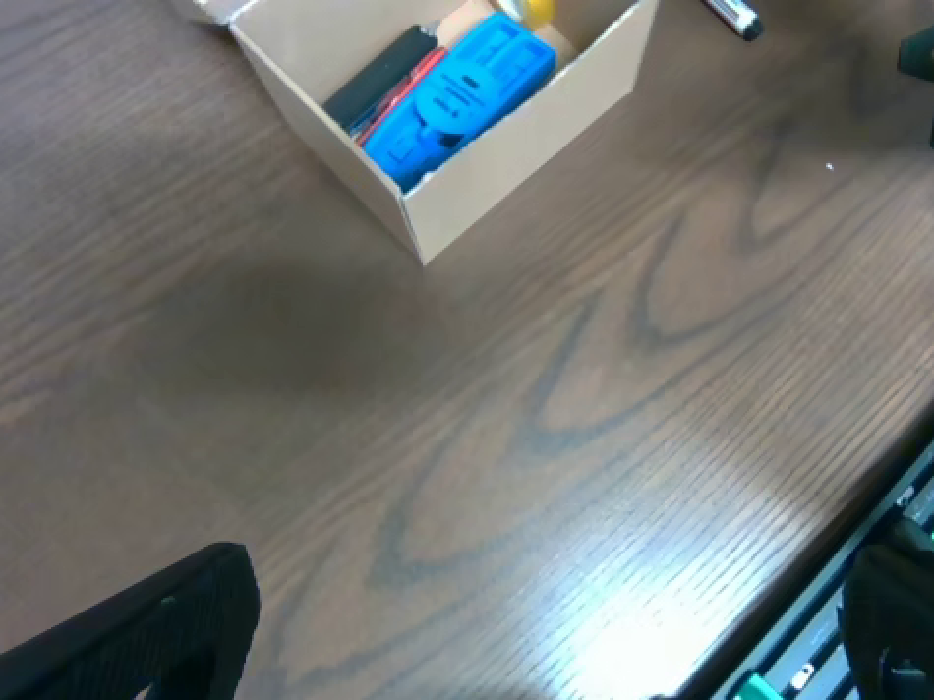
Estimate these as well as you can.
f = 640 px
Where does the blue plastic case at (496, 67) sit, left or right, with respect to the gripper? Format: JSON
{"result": "left"}
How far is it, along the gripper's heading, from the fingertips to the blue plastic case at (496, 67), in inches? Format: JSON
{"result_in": 15.1}
